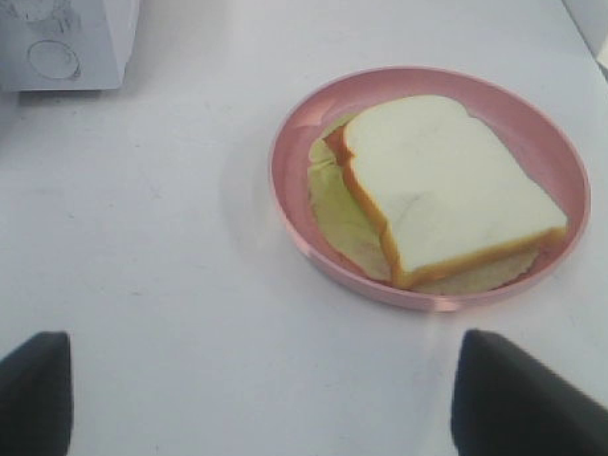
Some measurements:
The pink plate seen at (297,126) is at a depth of 48 cm.
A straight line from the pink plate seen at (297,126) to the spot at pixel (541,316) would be 21 cm long.
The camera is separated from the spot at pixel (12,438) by 9 cm.
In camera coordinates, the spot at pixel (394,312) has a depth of 41 cm.
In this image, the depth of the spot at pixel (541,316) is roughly 42 cm.
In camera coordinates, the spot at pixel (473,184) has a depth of 41 cm.
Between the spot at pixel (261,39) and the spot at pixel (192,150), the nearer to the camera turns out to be the spot at pixel (192,150).
